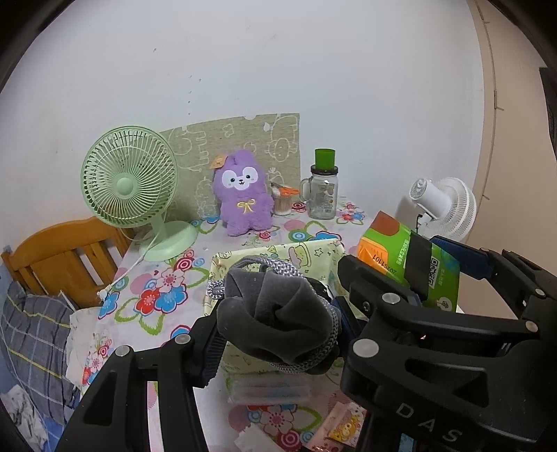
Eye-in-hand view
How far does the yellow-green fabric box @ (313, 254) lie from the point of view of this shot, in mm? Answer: 329 mm.
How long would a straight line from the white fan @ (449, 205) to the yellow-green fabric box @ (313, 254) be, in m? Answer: 0.635 m.
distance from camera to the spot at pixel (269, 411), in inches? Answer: 8.0 in.
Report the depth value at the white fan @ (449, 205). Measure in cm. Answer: 58.9 cm.
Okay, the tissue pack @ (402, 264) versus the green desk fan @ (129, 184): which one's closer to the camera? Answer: The tissue pack.
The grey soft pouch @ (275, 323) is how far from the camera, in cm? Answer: 7.6 cm.
